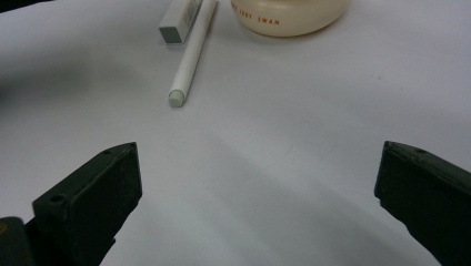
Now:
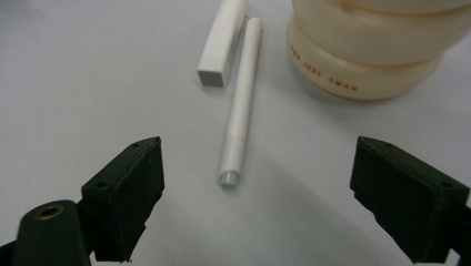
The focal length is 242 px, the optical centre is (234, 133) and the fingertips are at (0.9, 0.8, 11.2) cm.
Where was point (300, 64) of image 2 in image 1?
[238, 14]
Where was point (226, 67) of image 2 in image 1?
[182, 24]
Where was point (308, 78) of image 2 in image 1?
[246, 25]
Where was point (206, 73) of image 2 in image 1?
[165, 30]
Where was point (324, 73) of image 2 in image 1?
[253, 14]
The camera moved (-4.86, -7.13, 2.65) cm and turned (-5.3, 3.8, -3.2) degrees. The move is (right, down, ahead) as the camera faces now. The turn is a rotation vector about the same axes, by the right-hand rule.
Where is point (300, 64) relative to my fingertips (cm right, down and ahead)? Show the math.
Same point in image 1: (238, 14)
Lens distortion: small
Without the rotation = (238, 14) rotated by (5.3, -3.8, 3.2) degrees = (229, -15)
Shift in y = -15 - 64 = -79 px
Pixels from centre = -15 - 133 = -148 px
Depth = (focal length × move down - pixels from centre × move ahead) / shift = (242 × (-7.13) - (-148) × 2.65) / (-79) = (-1725.46 - (-392.2)) / (-79) = -1333.26 / (-79) = 16.9 cm
Right of the camera = (x - centre x) × depth / focal length = (300 - 234) × 16.9 / 242 = 4.6 cm
Down from the camera = (y - centre y) × depth / focal length = (64 - 133) × 16.9 / 242 = -4.8 cm
From the fingertips = (right, down, depth) - fingertips = (4.6, -4.8, 16.9) - (0.9, 0.8, 11.2) = (3.7, -5.6, 5.7) cm
If I closed now, would that point be between the fingertips? no
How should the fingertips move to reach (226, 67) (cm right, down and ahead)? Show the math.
Same point in image 1: (182, 24)
Lens distortion: small
Without the rotation = (182, 24) rotated by (5.3, -3.8, 3.2) degrees = (169, -10)
Shift in y = -10 - 67 = -77 px
Pixels from centre = -10 - 133 = -143 px
Depth = (focal length × move down - pixels from centre × move ahead) / shift = (242 × (-7.13) - (-143) × 2.65) / (-77) = (-1725.46 - (-378.95)) / (-77) = -1346.51 / (-77) = 17.5 cm
Right of the camera = (x - centre x) × depth / focal length = (226 - 234) × 17.5 / 242 = -0.6 cm
Down from the camera = (y - centre y) × depth / focal length = (67 - 133) × 17.5 / 242 = -4.8 cm
From the fingertips = (right, down, depth) - fingertips = (-0.6, -4.8, 17.5) - (0.9, 0.8, 11.2) = (-1.5, -5.6, 6.3) cm
If I closed now, would that point be between the fingertips? no
